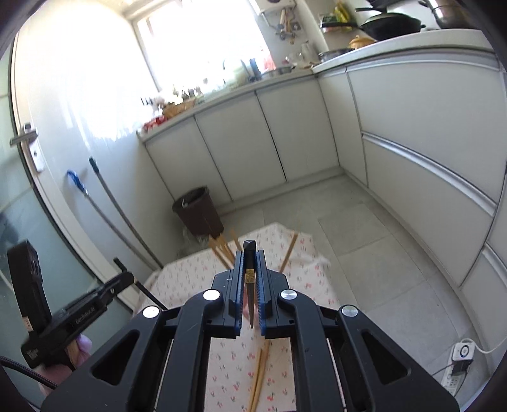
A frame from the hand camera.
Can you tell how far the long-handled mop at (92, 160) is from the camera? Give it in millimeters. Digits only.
569

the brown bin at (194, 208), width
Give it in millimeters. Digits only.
212

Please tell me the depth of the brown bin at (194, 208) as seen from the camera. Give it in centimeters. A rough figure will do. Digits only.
108

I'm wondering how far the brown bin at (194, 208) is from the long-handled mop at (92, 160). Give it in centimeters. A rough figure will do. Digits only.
62

